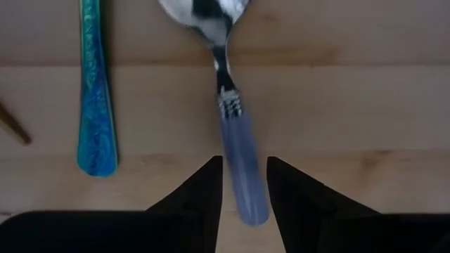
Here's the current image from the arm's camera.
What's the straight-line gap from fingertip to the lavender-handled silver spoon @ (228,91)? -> ~38 millimetres.
